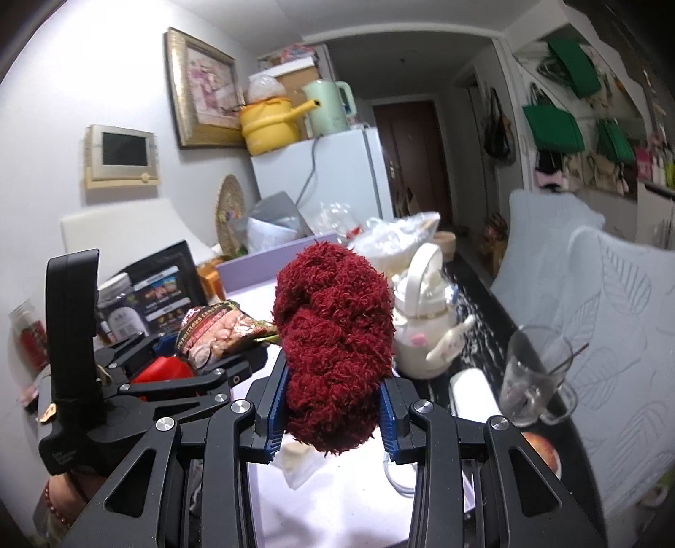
How wide is the fluffy dark red yarn ball, for grasping purposes? Looks like 1.8 inches.
How far is the white teapot from where the picture was taken? Somewhere near 12.6 inches.
Can you tell how far the fluffy dark red yarn ball is from the camera? Around 3.9 inches.
What distance is the white fridge from the camera at? The white fridge sits about 36.3 inches away.
